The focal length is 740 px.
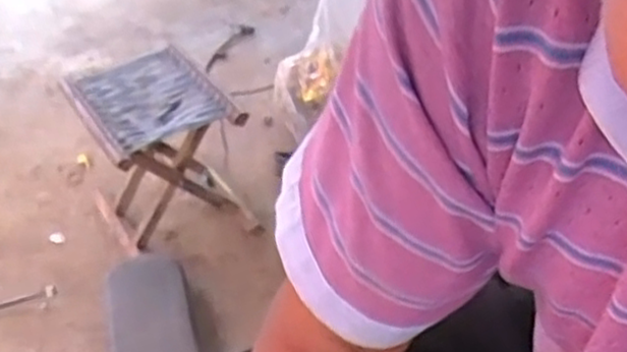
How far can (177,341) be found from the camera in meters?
1.208

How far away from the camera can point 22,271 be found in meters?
1.389

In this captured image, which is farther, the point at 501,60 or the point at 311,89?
the point at 311,89

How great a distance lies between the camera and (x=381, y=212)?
307mm

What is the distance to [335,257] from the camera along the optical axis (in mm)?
338

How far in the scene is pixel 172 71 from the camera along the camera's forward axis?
1.413 metres

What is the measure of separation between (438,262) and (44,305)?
116.1 centimetres

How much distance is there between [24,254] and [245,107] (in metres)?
0.599

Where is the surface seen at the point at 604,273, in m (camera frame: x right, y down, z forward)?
(0.105, 0.035, 0.264)

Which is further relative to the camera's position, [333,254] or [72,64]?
[72,64]

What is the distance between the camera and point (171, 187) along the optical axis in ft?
4.663

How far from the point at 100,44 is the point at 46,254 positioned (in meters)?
0.824

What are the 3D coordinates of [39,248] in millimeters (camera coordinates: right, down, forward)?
(-537, 143, 1450)

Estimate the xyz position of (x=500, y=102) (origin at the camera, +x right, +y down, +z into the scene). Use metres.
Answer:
(0.063, -0.025, 0.248)

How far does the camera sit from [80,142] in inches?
69.83

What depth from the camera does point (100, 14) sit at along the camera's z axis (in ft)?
7.789

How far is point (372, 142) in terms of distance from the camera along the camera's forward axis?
304mm

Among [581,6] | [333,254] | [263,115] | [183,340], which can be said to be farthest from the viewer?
[263,115]

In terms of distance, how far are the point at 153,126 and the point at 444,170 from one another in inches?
42.35

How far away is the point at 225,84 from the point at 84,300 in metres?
0.839

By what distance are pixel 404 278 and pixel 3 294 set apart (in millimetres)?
1232

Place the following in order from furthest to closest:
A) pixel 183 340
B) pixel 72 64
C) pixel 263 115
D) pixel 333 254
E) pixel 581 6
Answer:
pixel 72 64
pixel 263 115
pixel 183 340
pixel 333 254
pixel 581 6

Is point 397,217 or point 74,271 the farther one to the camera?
point 74,271
